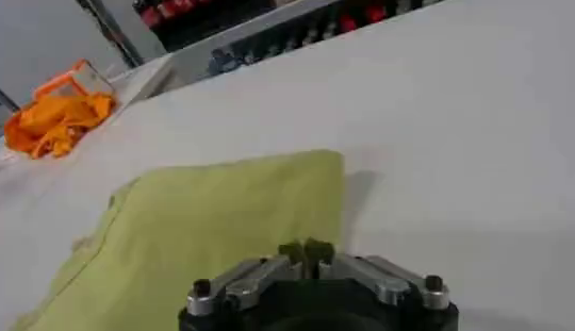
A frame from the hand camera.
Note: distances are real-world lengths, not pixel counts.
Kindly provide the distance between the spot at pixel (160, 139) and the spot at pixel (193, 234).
approx. 10 in
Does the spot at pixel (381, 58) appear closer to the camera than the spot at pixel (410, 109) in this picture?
no
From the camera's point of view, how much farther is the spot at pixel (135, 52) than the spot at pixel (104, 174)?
approx. 56 in
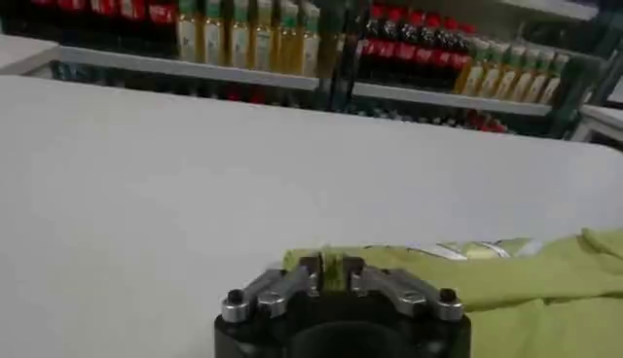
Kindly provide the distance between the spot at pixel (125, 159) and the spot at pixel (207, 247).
approx. 6 in
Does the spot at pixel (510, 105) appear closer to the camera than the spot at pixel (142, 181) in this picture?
no
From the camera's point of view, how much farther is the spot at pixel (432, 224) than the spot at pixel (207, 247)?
approx. 3 in
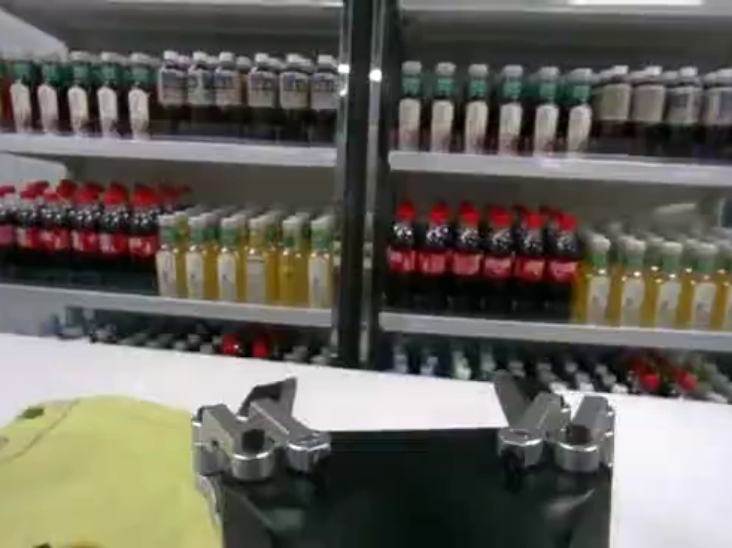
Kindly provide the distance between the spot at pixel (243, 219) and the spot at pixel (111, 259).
approx. 13 in
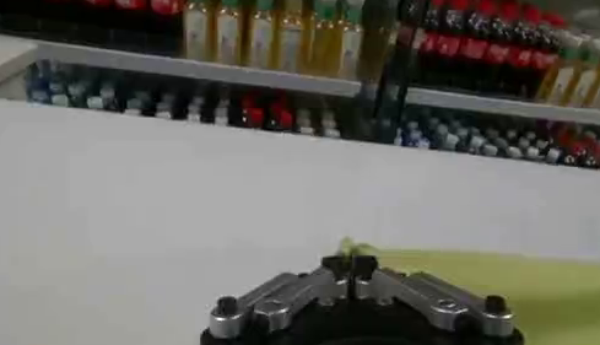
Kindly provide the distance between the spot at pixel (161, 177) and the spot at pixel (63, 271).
approx. 5 in
